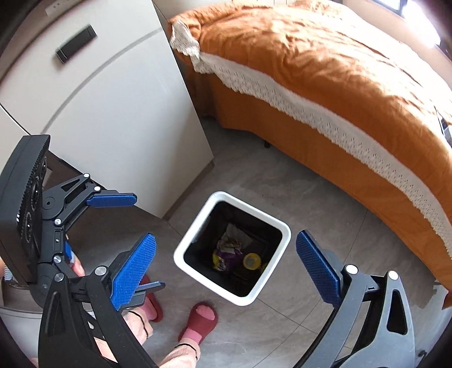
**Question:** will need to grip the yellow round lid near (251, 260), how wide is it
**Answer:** ~60 mm.

